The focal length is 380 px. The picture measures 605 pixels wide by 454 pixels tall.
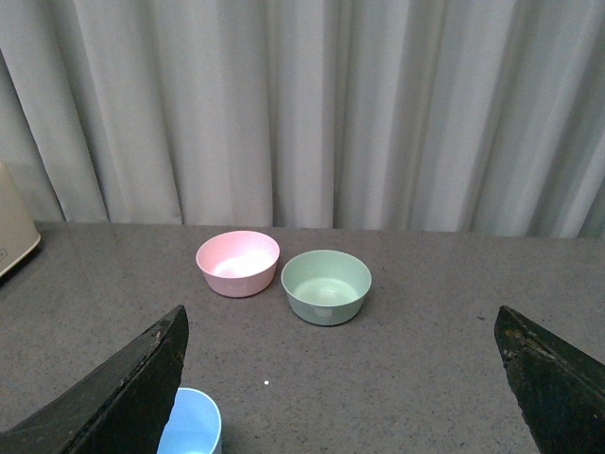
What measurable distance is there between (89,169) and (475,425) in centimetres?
68.9

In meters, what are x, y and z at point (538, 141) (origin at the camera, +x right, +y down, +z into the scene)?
(0.386, -0.148, 0.613)

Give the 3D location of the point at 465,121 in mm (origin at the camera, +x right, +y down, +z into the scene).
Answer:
(264, -179, 608)

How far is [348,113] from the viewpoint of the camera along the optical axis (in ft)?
2.087

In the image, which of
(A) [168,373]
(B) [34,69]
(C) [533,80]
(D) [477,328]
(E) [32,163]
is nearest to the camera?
(A) [168,373]

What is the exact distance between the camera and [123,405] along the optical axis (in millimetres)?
70

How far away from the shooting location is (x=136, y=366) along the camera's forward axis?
0.075 meters

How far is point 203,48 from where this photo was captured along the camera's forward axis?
1.810 ft

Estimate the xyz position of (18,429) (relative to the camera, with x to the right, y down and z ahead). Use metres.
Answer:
(-0.046, 0.032, 0.060)

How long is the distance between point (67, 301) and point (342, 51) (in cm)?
54.5

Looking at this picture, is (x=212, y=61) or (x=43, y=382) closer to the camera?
(x=43, y=382)

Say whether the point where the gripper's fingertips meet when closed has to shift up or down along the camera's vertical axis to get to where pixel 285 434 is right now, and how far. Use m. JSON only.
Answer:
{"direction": "down", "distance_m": 0.172}

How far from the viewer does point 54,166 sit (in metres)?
0.643

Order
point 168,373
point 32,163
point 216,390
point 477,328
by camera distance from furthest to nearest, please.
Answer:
point 32,163, point 477,328, point 216,390, point 168,373

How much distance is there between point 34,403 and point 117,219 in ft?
1.299

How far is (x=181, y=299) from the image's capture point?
1.723ft

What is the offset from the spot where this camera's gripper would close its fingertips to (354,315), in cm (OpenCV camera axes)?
(5.8, 8.6, 38.4)

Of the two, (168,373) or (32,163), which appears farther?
(32,163)

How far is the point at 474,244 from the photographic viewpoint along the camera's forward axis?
651 millimetres

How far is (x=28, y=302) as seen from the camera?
0.522 meters

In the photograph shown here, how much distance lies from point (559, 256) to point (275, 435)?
1.782 ft

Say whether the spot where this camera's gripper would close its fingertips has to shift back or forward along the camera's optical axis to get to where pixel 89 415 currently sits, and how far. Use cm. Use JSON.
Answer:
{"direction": "back", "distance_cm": 3.8}

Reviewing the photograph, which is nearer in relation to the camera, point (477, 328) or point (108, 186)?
point (477, 328)

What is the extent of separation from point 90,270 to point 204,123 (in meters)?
0.294

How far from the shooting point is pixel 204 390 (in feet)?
1.310

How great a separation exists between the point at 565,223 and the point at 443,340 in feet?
1.344

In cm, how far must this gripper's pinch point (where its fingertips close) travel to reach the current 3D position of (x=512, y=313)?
4.5
